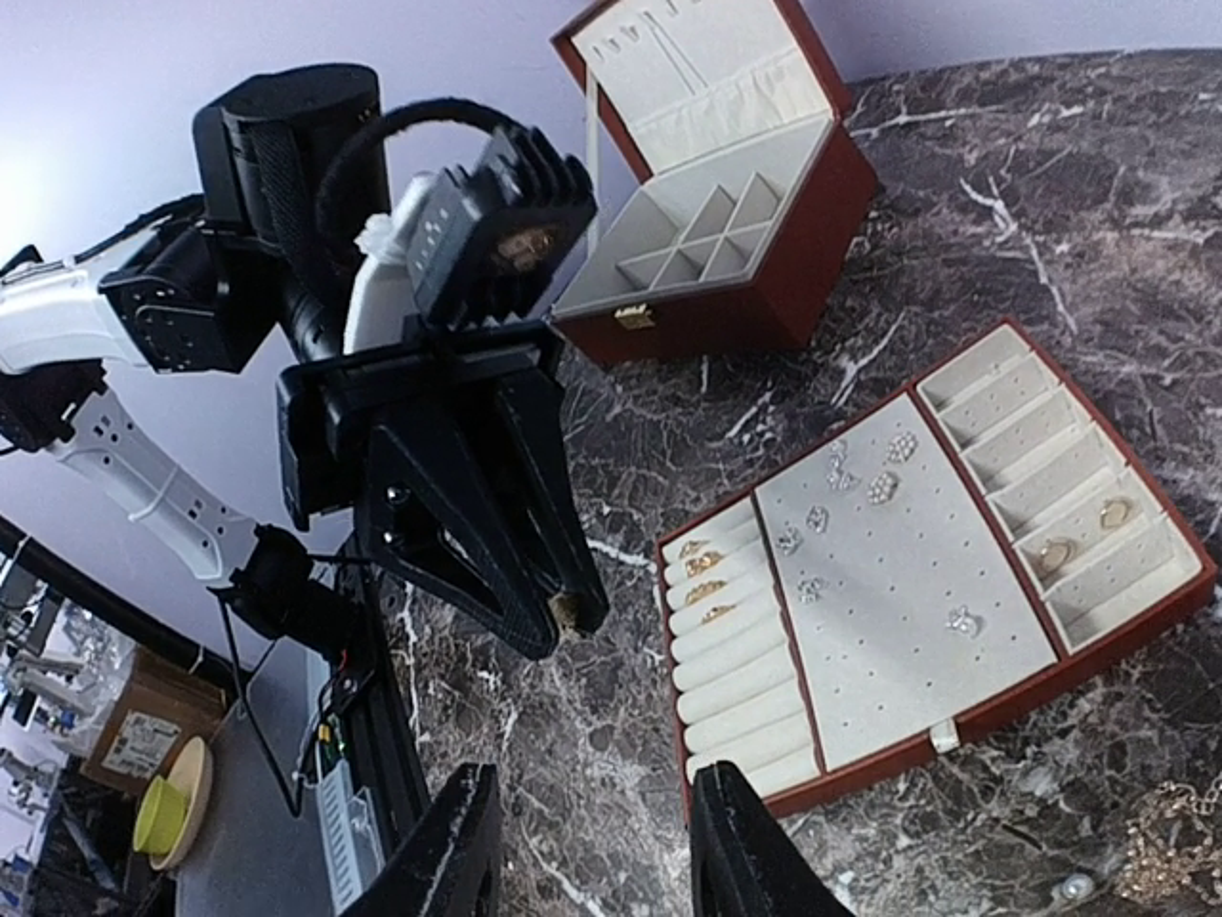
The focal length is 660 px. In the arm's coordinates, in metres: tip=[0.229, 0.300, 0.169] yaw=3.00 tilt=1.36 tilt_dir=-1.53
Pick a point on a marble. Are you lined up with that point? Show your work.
Marble: at (1051, 199)
Going straight down, the gripper lands at: (906, 881)
Gap right in the image ≈ 0.212 m
Gap up in the image ≈ 0.280 m
Image right, in the arm's axes = (cos(yaw), sin(yaw)) = (cos(3.00), sin(3.00)) = (-0.990, 0.141)
Image up, in the arm's axes = (-sin(yaw), cos(yaw)) = (-0.141, -0.990)
Move = gap right · image right + gap up · image up = 0.212 · (-0.990, 0.141) + 0.280 · (-0.141, -0.990) = (-0.249, -0.247) m
New position = tip + move = (0.229, 0.300) + (-0.249, -0.247) = (-0.020, 0.053) m
Length of the move = √((-0.249)² + (-0.247)²) = 0.351 m
Lined up (within 0.02 m)? 0.351 ≥ 0.02, so no
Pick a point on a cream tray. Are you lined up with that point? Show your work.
Cream tray: at (974, 549)
Going straight down, the gripper lands at: (906, 881)
Gap right in the image ≈ 0.065 m
Gap up in the image ≈ 0.100 m
Image right, in the arm's axes = (cos(yaw), sin(yaw)) = (cos(3.00), sin(3.00)) = (-0.990, 0.141)
Image up, in the arm's axes = (-sin(yaw), cos(yaw)) = (-0.141, -0.990)
Move = gap right · image right + gap up · image up = 0.065 · (-0.990, 0.141) + 0.100 · (-0.141, -0.990) = (-0.078, -0.090) m
New position = tip + move = (0.229, 0.300) + (-0.078, -0.090) = (0.151, 0.210) m
Length of the move = √((-0.078)² + (-0.090)²) = 0.119 m
Lined up (within 0.02 m)? 0.119 ≥ 0.02, so no
